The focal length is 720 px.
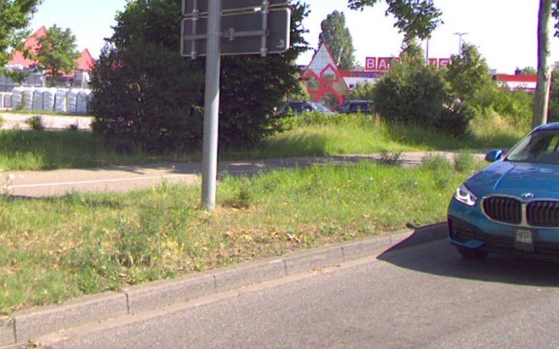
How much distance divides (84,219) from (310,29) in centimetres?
1420

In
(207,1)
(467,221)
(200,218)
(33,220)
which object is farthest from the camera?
(207,1)

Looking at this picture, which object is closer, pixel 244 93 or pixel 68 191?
pixel 68 191

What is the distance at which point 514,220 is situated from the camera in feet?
24.5

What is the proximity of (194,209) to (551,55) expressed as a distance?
1207cm

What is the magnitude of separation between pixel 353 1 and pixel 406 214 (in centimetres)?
895

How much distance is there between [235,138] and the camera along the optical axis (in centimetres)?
2015

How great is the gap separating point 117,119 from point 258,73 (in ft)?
13.0

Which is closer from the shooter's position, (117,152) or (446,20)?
(117,152)

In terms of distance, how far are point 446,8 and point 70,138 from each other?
11.0 metres

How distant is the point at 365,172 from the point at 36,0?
285 inches

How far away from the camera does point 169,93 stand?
1773 centimetres

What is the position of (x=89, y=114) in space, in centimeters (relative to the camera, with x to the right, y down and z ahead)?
(-511, -155, 1892)

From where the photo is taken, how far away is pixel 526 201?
291 inches

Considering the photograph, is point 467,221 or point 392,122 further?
point 392,122

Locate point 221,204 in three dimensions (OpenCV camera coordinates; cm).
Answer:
(-78, 39, 972)

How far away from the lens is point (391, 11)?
20542 mm

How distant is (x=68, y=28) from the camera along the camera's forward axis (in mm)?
65532

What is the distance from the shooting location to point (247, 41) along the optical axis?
9.14 m

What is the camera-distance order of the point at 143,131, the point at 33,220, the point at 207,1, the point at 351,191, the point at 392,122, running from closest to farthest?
the point at 33,220 → the point at 207,1 → the point at 351,191 → the point at 143,131 → the point at 392,122

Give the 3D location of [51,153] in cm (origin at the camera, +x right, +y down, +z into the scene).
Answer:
(-529, -43, 1613)

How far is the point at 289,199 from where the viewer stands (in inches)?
418

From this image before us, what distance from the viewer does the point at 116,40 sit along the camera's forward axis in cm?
1906
